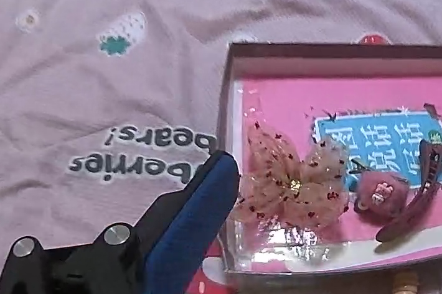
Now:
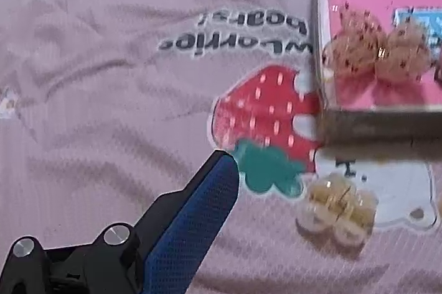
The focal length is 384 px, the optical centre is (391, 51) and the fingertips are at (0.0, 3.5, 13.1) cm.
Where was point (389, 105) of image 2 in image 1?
[301, 250]
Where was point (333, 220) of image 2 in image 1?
out of view
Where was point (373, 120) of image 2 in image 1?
[281, 279]
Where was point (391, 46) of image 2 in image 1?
[303, 179]
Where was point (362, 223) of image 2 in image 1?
out of view
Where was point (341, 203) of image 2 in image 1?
out of view
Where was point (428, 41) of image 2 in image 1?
[347, 166]
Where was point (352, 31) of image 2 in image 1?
[260, 162]
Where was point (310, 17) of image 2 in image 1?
[221, 134]
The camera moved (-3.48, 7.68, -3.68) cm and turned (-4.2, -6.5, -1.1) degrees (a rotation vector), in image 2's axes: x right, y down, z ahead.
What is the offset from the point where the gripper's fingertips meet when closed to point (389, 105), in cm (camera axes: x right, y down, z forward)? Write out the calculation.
Match in image 1: (301, 250)
Lens distortion: too large to triangulate
Depth ≈ 29.4 cm
Right of the camera = (x - centre x) × depth / focal length = (389 - 391) × 29.4 / 384 = -0.2 cm
Down from the camera = (y - centre y) × depth / focal length = (105 - 51) × 29.4 / 384 = 4.1 cm
From the fingertips = (right, down, depth) - fingertips = (-0.2, 4.1, 29.4) - (0.0, 3.5, 13.1) = (-0.2, 0.6, 16.3) cm
Would the fingertips close on that exact spot? no
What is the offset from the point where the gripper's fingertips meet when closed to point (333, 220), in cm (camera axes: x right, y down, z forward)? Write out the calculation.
Match in image 1: out of view, so can't triangulate
Depth ≈ 20.1 cm
Right of the camera ≈ -3.3 cm
Down from the camera ≈ 9.6 cm
From the fingertips = (right, down, depth) - fingertips = (-3.3, 9.6, 20.1) - (0.0, 3.5, 13.1) = (-3.3, 6.1, 7.0) cm
Would the fingertips close on that exact spot? no
